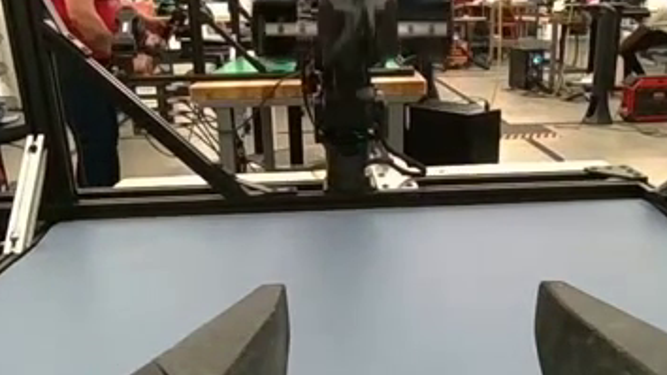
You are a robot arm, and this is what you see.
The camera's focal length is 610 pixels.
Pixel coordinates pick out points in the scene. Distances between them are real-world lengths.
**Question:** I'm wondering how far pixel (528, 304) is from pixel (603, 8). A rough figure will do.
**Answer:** 172 inches

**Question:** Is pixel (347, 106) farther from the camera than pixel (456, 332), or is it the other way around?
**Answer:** pixel (347, 106)

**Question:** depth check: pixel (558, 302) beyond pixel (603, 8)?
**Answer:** nope

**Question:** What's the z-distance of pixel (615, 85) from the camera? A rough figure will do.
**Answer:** 180 inches

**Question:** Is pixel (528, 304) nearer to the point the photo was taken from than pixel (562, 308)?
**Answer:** nope

